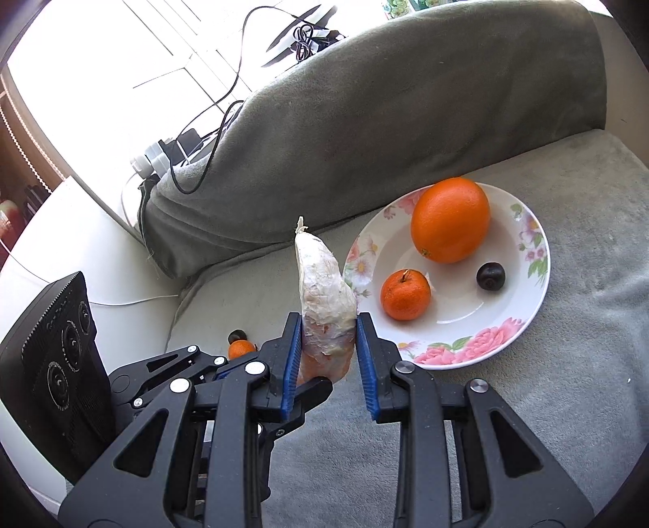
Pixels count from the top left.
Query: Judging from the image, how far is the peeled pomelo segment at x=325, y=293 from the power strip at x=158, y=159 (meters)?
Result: Roughly 0.383 m in a straight line.
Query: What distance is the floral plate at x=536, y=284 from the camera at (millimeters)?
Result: Roughly 124 mm from the viewpoint.
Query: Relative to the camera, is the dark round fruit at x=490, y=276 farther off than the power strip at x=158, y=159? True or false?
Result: false
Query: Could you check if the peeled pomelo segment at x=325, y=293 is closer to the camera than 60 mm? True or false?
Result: false
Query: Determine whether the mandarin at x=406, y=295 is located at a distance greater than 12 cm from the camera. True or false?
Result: true
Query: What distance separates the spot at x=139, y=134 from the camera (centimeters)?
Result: Around 45.3 cm.
